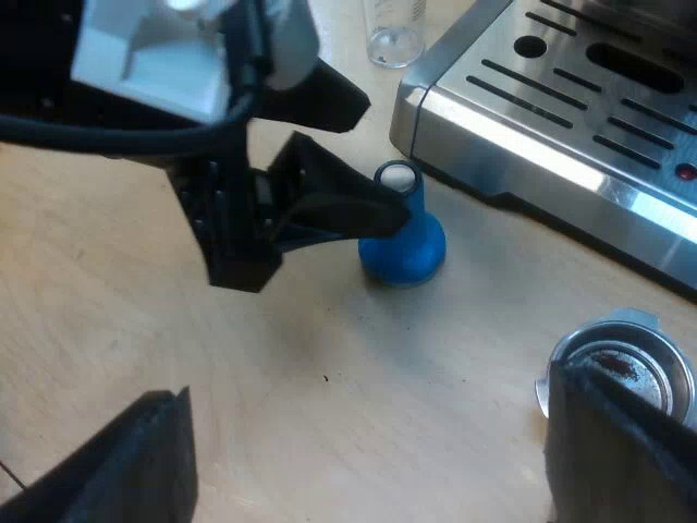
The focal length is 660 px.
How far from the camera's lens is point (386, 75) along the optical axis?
0.468 m

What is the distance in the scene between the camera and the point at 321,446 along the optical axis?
341 millimetres

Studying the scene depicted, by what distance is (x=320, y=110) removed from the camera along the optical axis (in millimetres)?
327

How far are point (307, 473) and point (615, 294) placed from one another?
193 millimetres

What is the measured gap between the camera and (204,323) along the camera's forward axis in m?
0.383

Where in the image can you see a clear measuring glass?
(394, 33)

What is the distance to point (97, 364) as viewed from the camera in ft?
1.230

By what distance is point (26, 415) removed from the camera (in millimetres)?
363

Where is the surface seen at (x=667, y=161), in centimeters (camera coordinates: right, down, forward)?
(15.8, -5.7, 34.3)

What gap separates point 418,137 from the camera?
0.394 meters

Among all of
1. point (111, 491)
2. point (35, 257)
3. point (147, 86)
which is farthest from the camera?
point (35, 257)

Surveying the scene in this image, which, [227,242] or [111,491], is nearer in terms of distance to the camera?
[111,491]

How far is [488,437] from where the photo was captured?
33.7 centimetres

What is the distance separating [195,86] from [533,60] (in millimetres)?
238

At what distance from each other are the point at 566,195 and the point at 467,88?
8.3 cm

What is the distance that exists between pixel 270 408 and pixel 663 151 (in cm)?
24.4

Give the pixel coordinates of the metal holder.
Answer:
(621, 365)

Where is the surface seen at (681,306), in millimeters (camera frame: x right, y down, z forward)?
(175, 18, 365)

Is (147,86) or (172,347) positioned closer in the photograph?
(147,86)
